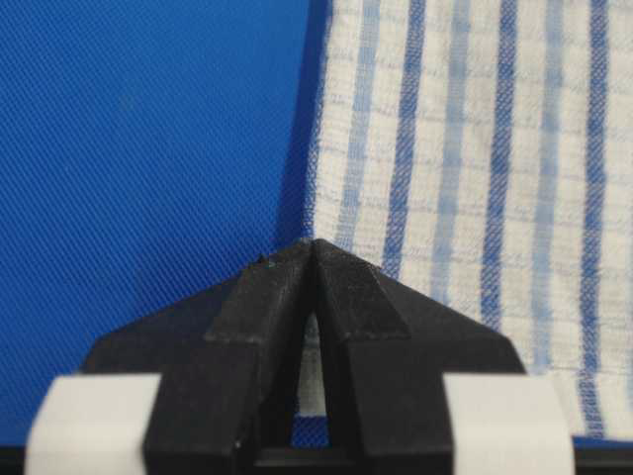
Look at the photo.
Query: Work out how far point [48, 76] is from point [559, 161]. Report lengths in inches. Answer in JSON.
Result: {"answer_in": 5.4}
Query: Work out how far point [179, 88] is from point [151, 27]. Report lengths in inches. Answer in JSON.
Result: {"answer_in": 0.7}
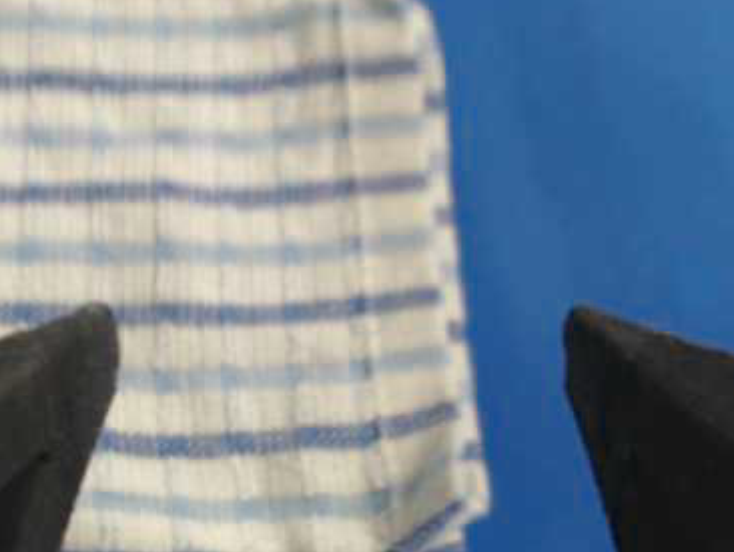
Query: Work out how far point [117, 171] is from point [510, 516]. Report lengths in inches. Answer in JSON.
Result: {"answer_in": 4.0}
Query: Work out how far point [454, 101] is from point [115, 284]. Report lengths in inches. Answer in JSON.
Result: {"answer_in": 3.4}
